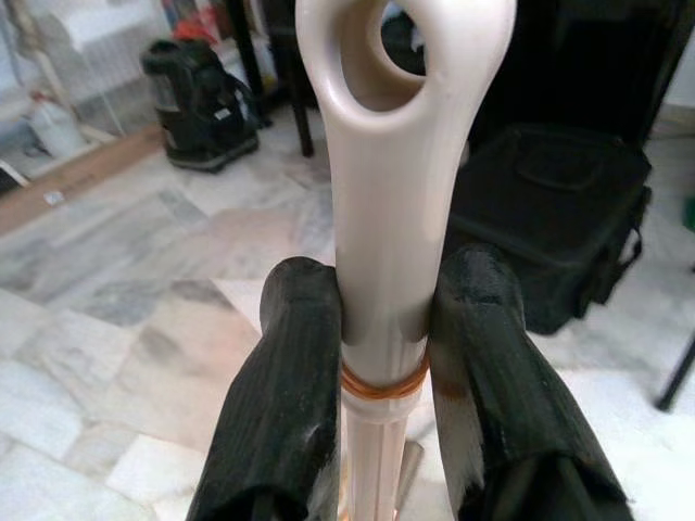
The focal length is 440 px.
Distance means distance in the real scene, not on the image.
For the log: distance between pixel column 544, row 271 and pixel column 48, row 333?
116.9cm

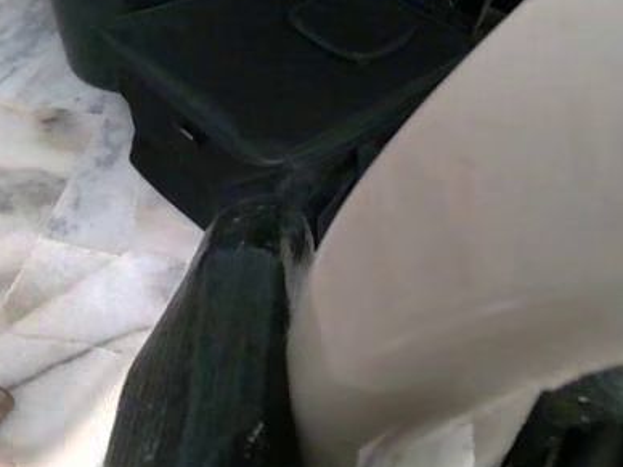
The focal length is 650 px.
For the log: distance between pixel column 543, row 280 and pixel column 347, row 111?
77.8cm

